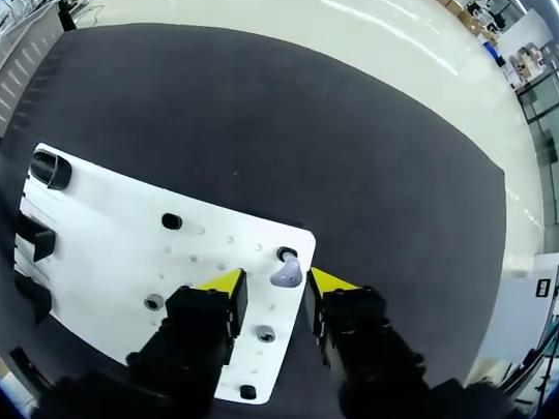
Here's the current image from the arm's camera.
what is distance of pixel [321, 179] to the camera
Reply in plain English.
The camera is separated from pixel [321, 179] by 16.8 centimeters.

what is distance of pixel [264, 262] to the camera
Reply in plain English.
The camera is separated from pixel [264, 262] by 14.6 centimeters.

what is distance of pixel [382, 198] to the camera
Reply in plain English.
The camera is separated from pixel [382, 198] by 17.7 centimeters.

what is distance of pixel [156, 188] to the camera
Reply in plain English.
The camera is separated from pixel [156, 188] by 13.9 centimeters.

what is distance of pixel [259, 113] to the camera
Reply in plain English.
The camera is separated from pixel [259, 113] by 16.5 centimeters.

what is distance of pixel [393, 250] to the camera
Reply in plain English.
The camera is separated from pixel [393, 250] by 17.3 centimeters.

